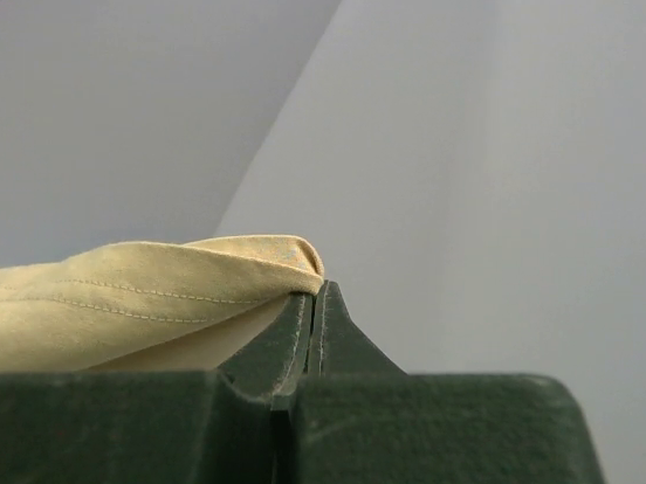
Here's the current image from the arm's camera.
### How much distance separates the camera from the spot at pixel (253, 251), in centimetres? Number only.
14.7

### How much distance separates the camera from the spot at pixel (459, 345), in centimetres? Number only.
35.5

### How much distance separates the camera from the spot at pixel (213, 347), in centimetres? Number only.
13.8

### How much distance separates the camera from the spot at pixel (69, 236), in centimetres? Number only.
68.0

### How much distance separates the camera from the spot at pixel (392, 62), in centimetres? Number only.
49.6

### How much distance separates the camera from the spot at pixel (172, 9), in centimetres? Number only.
56.1

